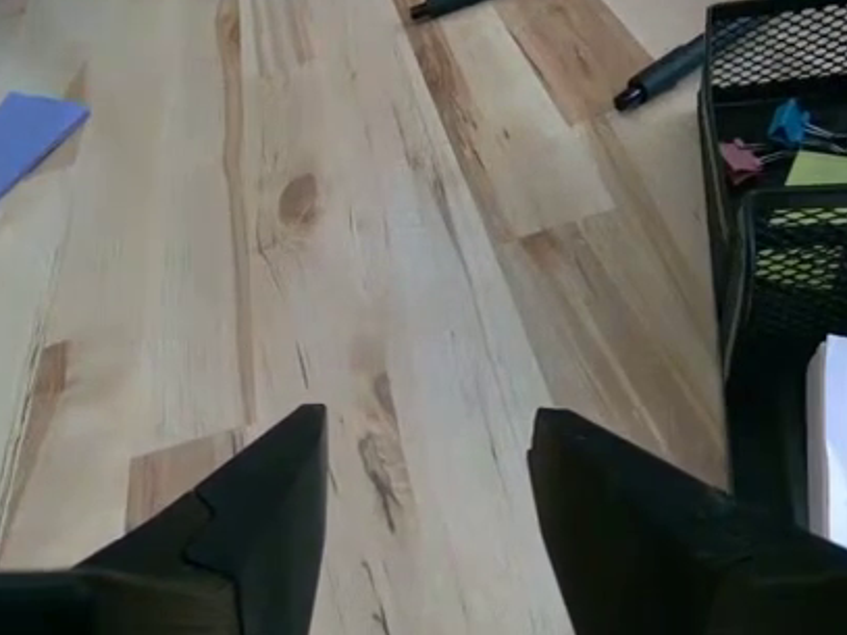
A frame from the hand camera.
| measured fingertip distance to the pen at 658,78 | 0.205 metres |
